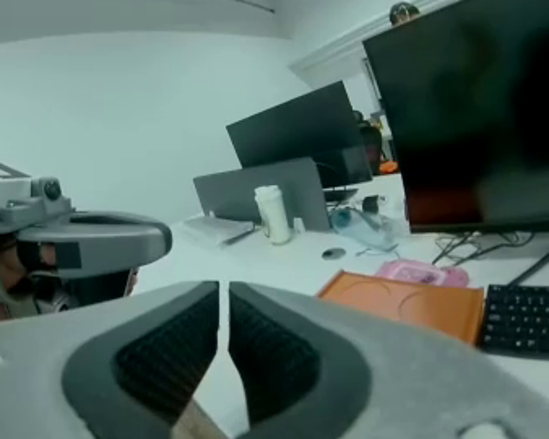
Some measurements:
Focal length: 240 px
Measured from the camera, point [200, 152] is 2.29 meters away.
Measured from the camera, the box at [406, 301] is 0.38 meters away.
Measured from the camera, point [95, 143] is 1.57 meters away.
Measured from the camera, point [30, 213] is 0.14 meters away.
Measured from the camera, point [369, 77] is 3.22 meters away.
